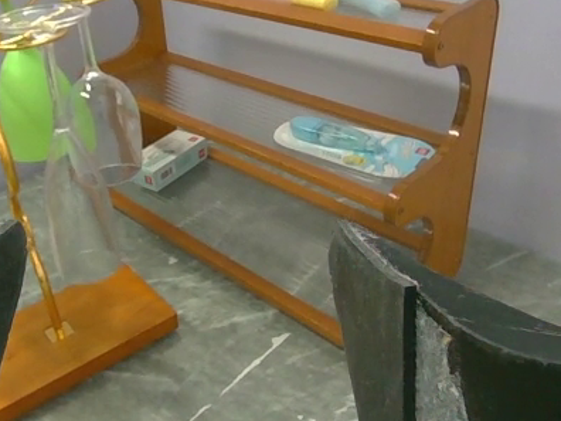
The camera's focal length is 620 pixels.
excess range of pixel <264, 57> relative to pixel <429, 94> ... 14.0 centimetres
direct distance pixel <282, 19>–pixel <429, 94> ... 23.4 centimetres
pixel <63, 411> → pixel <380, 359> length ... 51.8 centimetres
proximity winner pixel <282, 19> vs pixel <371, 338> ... pixel <371, 338>
